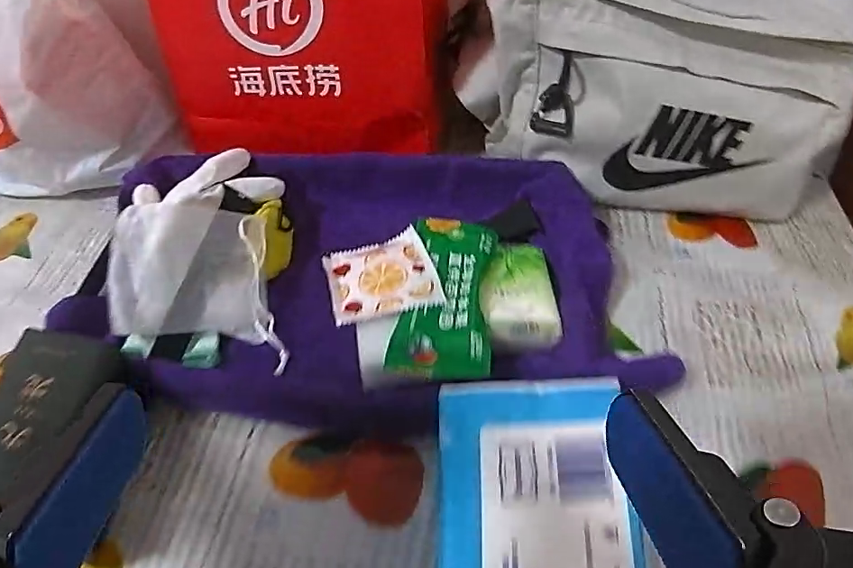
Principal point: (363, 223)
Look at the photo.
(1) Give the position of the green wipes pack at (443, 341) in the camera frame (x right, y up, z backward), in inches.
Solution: 1.4, -2.3, -11.7
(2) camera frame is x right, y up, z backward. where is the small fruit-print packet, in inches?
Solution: 0.1, -1.1, -13.0
